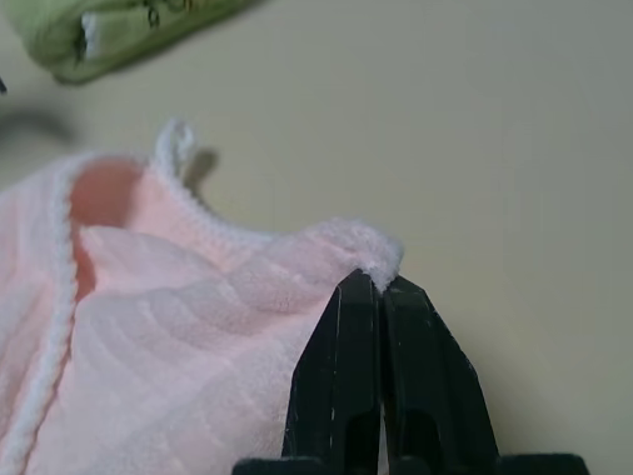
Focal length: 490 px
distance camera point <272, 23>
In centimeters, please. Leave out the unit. 38.7
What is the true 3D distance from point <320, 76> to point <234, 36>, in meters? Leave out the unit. 0.093
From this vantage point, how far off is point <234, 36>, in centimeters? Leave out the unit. 38.1
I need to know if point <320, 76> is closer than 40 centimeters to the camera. Yep.
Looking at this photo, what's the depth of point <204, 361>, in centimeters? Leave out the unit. 17.4
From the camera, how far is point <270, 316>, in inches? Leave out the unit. 6.5
